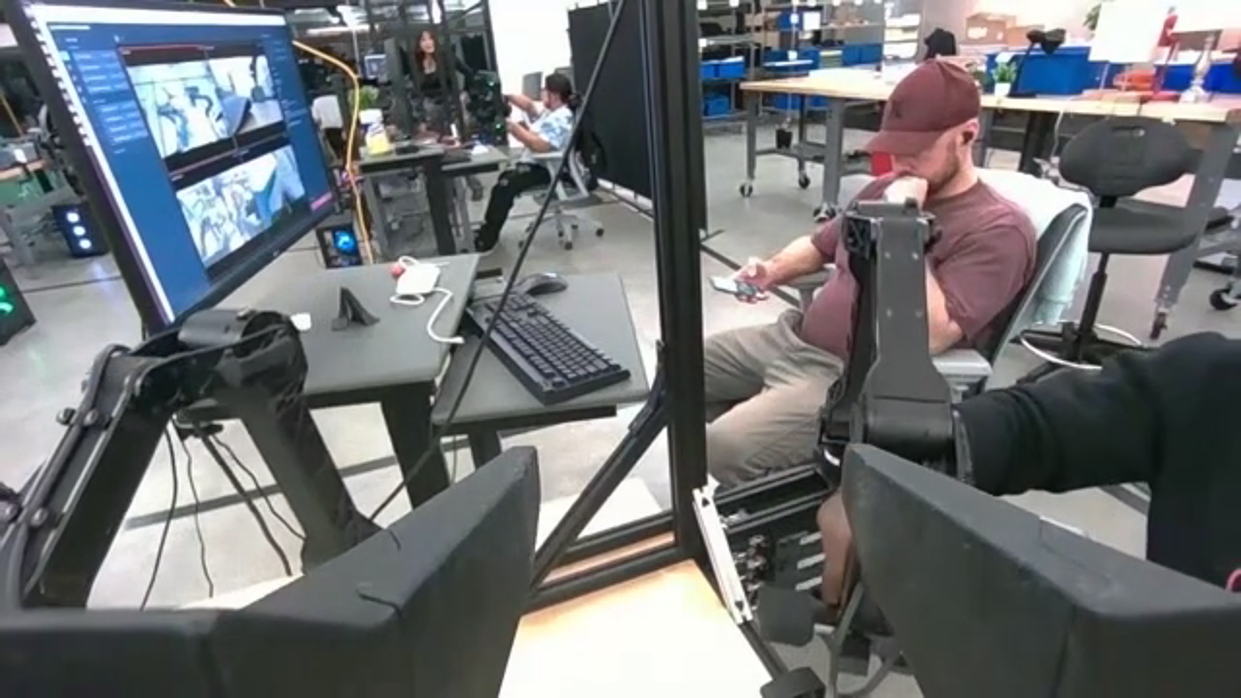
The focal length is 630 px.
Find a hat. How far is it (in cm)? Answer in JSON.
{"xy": [933, 103], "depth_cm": 126.1}
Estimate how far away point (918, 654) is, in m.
0.084
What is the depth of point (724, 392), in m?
1.702
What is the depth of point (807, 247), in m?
1.756
